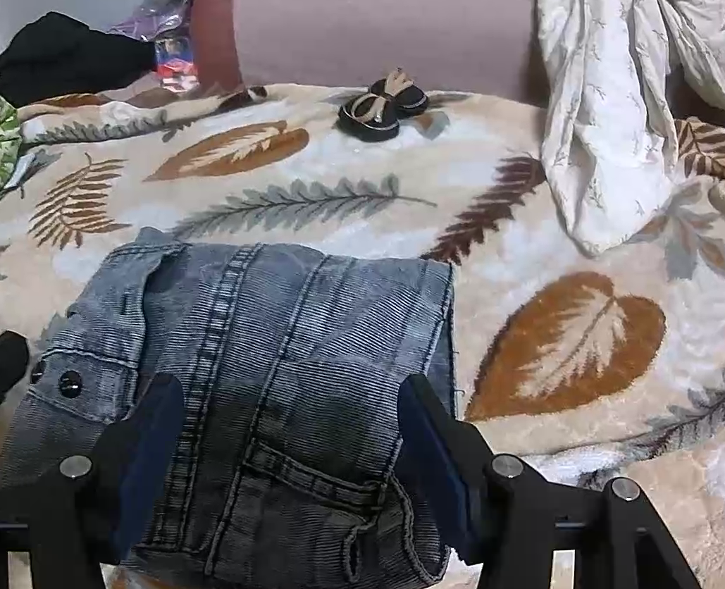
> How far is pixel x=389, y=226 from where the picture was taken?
34.9 cm.
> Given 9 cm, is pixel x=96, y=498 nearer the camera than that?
Yes.
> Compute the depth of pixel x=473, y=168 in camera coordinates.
39.1 cm.
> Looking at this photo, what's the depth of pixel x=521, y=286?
30.9 cm.
